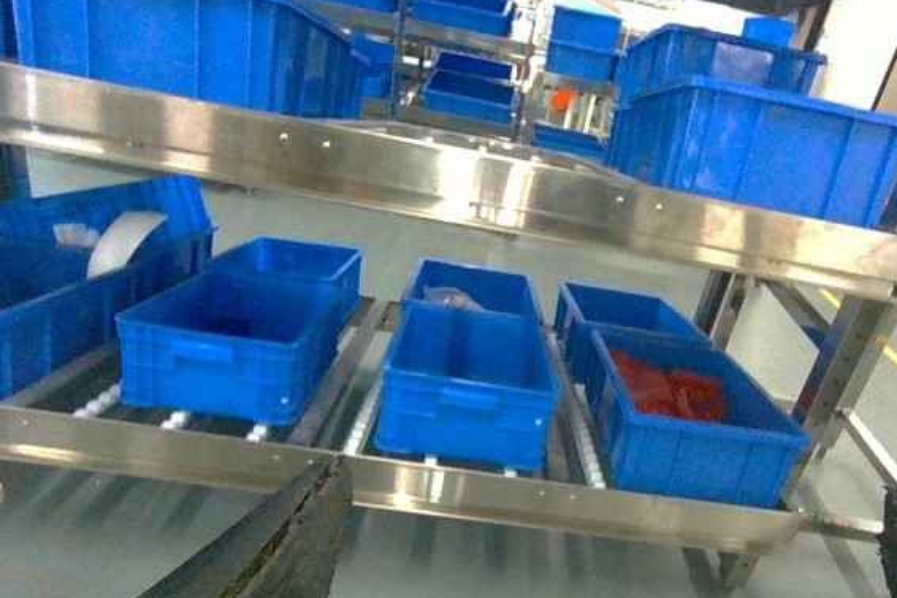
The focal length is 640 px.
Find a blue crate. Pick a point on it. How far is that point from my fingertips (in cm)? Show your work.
Where the fingertips would meet: at (575, 480), depth ~ 10.1 cm
Blue crate: at (473, 387), depth ~ 115.0 cm
Ahead = object depth - fingertip depth = 115.0 - 10.1 = 104.9 cm
Right of the fingertips ~ -9.1 cm
Down from the fingertips ~ 6.9 cm
Total distance = sqrt(ahead**2 + right**2 + down**2) = sqrt(104.9**2 + (-9.1)**2 + 6.9**2) = 105.5 cm
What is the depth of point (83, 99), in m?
0.826
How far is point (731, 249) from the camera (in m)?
0.929
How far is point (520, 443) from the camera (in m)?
1.217
